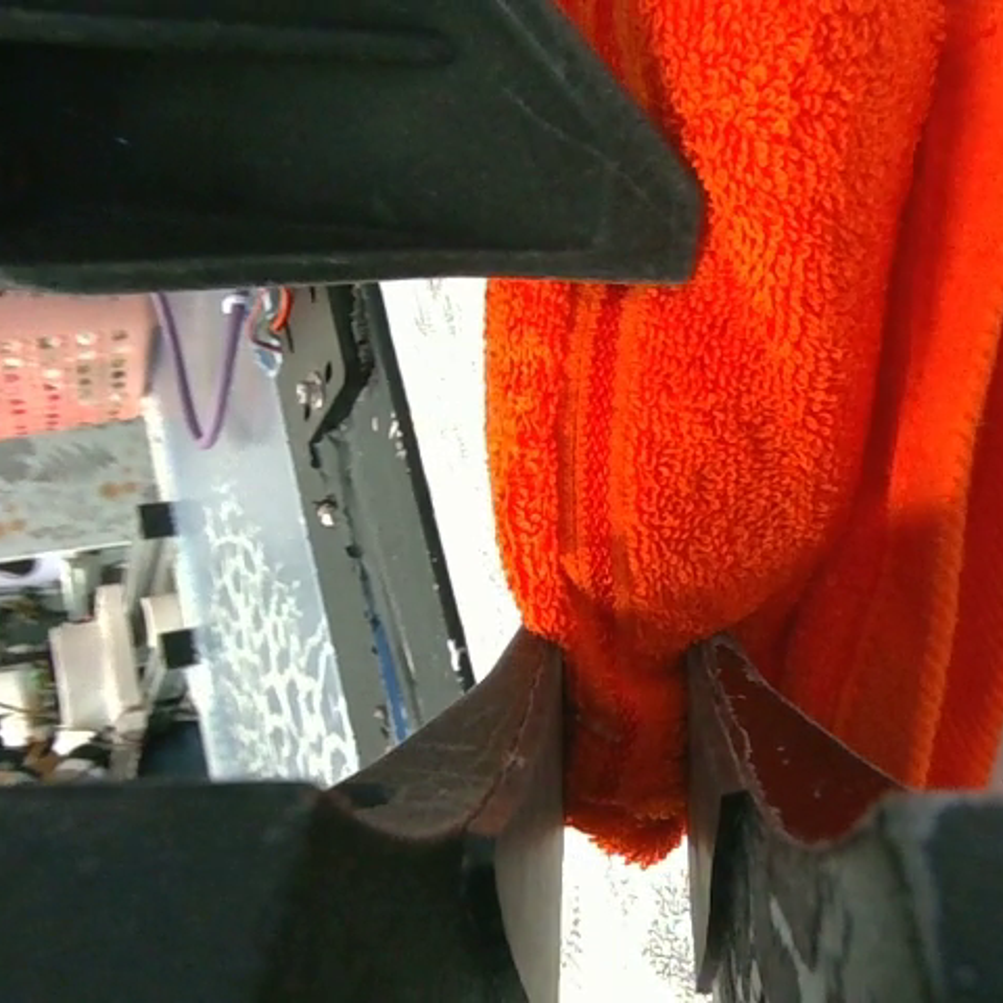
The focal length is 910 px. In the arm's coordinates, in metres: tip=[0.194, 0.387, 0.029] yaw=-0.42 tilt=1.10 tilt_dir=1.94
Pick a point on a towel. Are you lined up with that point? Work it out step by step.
Towel: pixel (755, 418)
Going straight down, the gripper lands at: (760, 588)
Offset right in the image ≈ 0.033 m
Offset up in the image ≈ 0.036 m
Image right, in the arm's axes = (cos(yaw), sin(yaw)) = (cos(-0.42), sin(-0.42)) = (0.913, -0.408)
Image up, in the arm's axes = (-sin(yaw), cos(yaw)) = (0.408, 0.913)
Move = offset right × image right + offset up × image up = 0.033 × (0.913, -0.408) + 0.036 × (0.408, 0.913) = (0.045, 0.019) m
Goal = tip + move = (0.194, 0.387) + (0.045, 0.019) = (0.239, 0.406) m
Length of the move = √(0.045² + 0.019²) = 0.049 m
Lined up (within 0.02 m)? 0.049 ≥ 0.02, so no
